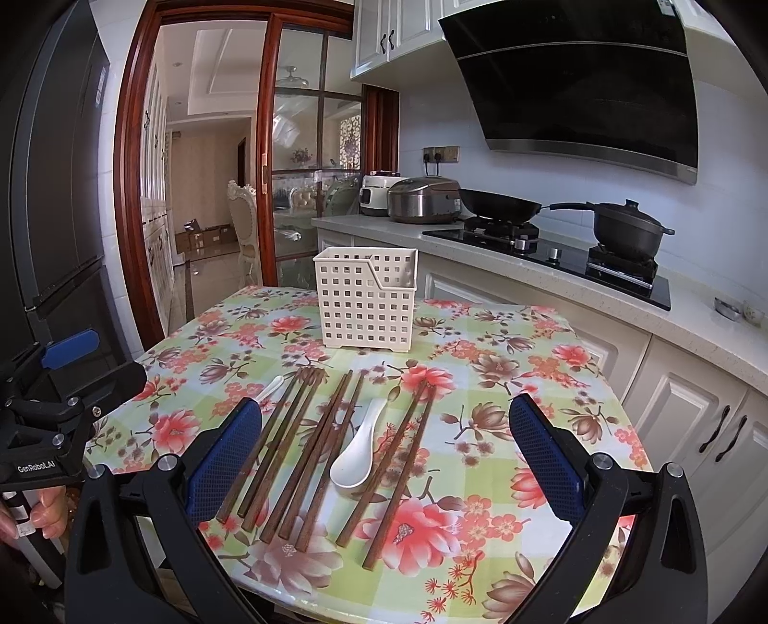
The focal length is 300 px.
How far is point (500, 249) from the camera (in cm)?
79.1
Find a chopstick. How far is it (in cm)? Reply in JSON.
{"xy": [305, 536], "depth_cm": 19.1}
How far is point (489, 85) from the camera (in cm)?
84.1
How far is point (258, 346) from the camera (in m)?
0.47
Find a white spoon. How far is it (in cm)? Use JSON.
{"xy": [350, 469], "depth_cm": 25.3}
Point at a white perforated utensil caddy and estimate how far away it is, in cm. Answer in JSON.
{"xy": [366, 287], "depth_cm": 42.5}
